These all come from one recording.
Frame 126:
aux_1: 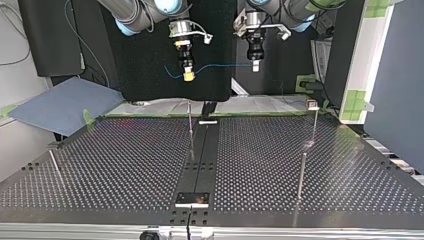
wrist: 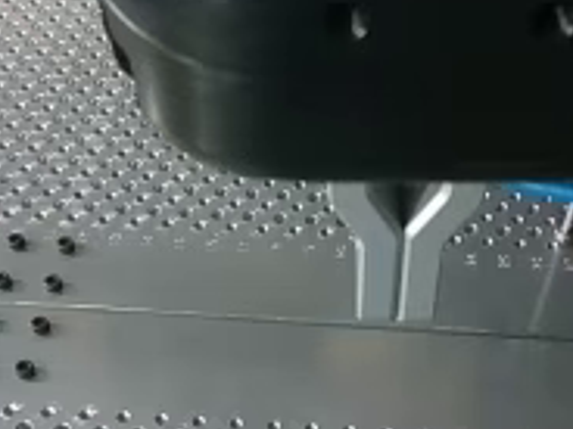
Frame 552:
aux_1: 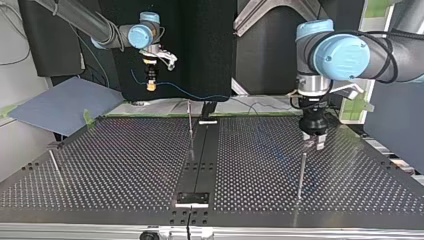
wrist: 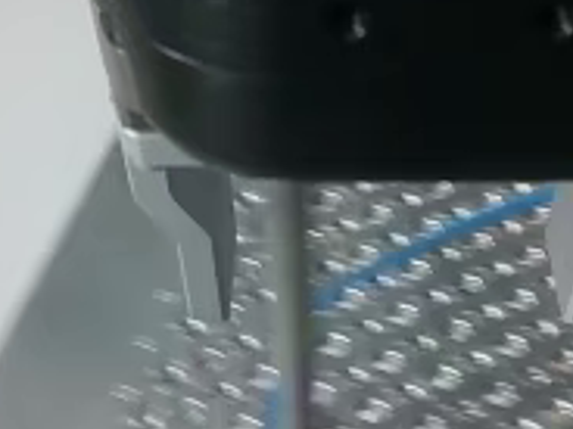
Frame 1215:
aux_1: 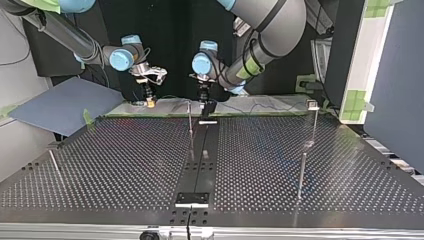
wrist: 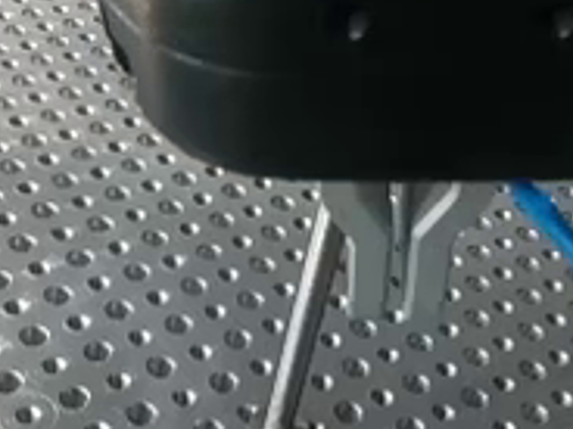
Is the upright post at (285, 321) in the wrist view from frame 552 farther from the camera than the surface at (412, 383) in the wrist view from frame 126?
nope

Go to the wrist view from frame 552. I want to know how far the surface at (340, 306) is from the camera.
around 34.3cm

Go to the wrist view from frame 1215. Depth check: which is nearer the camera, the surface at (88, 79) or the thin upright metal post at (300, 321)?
the thin upright metal post at (300, 321)

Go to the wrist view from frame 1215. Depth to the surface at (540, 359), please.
around 32.5cm

